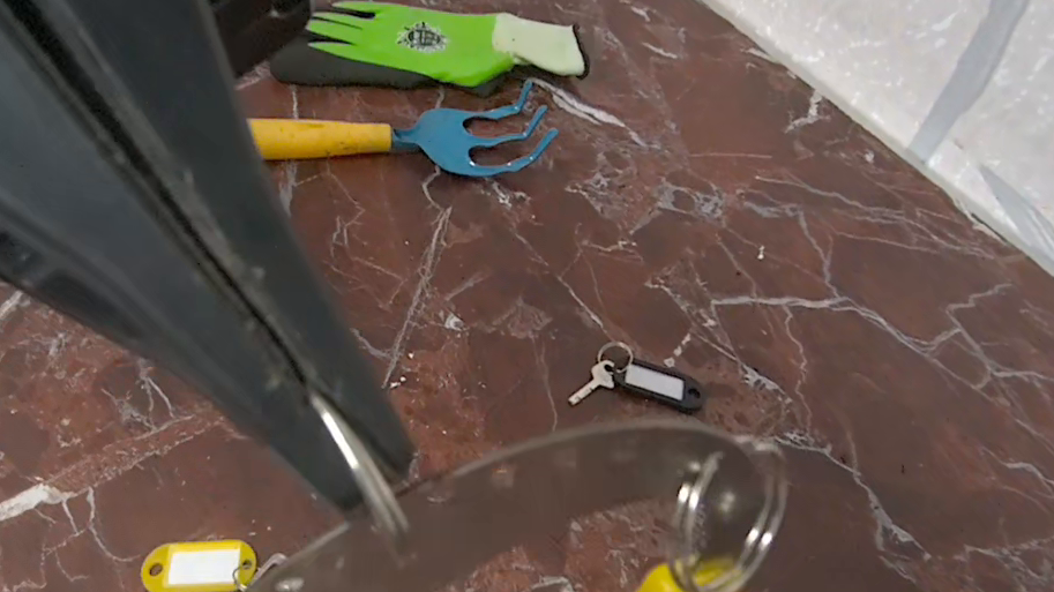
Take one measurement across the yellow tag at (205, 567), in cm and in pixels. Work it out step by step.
Physical span ≈ 5.0 cm
Opposite edges: (141, 570), (255, 565)
Span in the image = √((255 − 141)² + (570 − 565)²) = 114 px
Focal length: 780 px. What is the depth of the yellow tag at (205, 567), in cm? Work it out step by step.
Depth = focal length × physical span ÷ span in the image = 780 × 5.0 ÷ 114 = 34.2 cm
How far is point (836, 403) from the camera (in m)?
0.41
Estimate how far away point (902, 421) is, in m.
0.41
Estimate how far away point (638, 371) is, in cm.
41.6
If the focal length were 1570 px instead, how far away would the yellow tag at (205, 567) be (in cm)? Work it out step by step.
Depth = focal length × physical span ÷ span in the image = 1570 × 5.0 ÷ 114 = 68.9 cm
